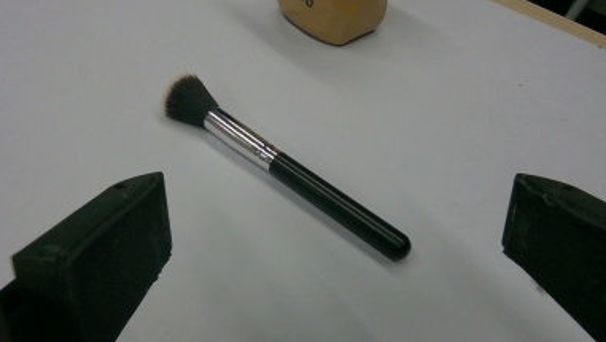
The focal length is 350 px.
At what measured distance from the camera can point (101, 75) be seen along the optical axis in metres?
0.21

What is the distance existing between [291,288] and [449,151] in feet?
0.39

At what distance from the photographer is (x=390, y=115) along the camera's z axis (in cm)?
21.1

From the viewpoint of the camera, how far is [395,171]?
18.5 cm

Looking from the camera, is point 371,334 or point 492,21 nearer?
point 371,334

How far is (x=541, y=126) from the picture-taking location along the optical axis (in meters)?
0.21

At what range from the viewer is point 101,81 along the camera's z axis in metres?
0.21

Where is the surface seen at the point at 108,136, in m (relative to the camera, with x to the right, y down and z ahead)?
(-0.104, -0.019, 0.184)

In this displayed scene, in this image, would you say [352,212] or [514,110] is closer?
[352,212]

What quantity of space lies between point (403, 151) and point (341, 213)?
6.3 cm

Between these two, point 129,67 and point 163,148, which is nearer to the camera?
point 163,148

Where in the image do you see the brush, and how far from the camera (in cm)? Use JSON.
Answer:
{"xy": [288, 167], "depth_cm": 16.4}

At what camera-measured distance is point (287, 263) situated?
149 mm

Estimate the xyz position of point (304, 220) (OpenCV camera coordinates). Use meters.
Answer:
(0.001, 0.023, 0.162)

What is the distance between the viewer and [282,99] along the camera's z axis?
213 millimetres

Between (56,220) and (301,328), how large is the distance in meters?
0.12

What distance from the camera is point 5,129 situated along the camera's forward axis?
7.13 inches

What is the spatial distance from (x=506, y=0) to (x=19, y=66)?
0.45 meters
